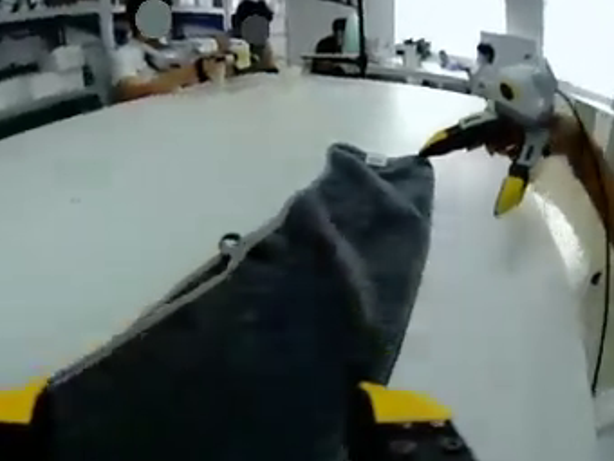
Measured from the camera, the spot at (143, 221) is 0.398 m away.
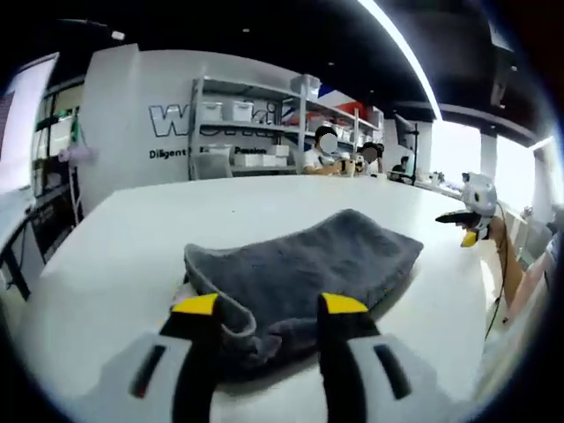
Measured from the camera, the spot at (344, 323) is 0.071 m away.
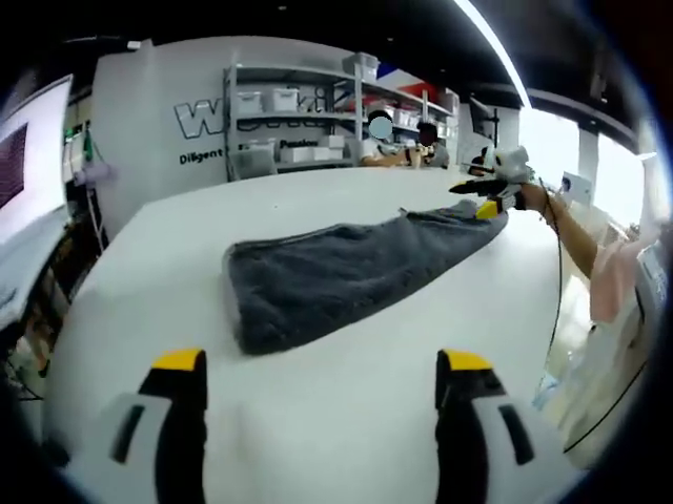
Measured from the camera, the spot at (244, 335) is 0.164 m away.
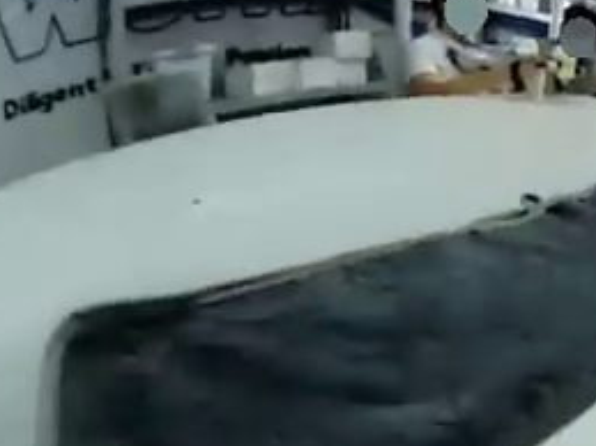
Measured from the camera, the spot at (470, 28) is 1.725 m away.
